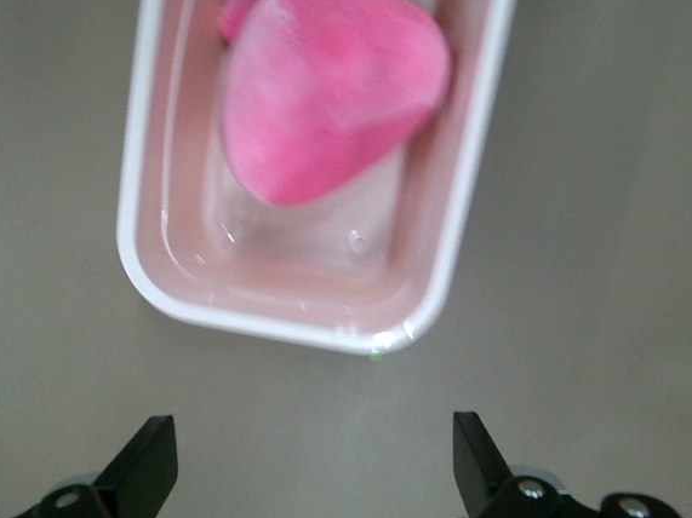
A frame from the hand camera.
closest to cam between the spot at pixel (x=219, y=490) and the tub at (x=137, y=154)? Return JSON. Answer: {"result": "tub at (x=137, y=154)"}
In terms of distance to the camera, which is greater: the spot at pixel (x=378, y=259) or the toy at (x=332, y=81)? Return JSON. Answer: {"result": "spot at pixel (x=378, y=259)"}
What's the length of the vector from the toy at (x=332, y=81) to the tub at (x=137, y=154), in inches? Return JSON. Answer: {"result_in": 5.7}
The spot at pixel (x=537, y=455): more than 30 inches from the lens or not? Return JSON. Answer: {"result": false}
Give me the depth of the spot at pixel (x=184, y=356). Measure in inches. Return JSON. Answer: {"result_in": 18.9}
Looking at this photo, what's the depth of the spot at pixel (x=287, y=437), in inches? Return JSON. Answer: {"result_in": 19.7}
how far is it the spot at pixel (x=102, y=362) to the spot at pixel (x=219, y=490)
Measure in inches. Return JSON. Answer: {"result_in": 7.4}
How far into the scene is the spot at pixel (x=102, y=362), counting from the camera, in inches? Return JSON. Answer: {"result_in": 18.9}
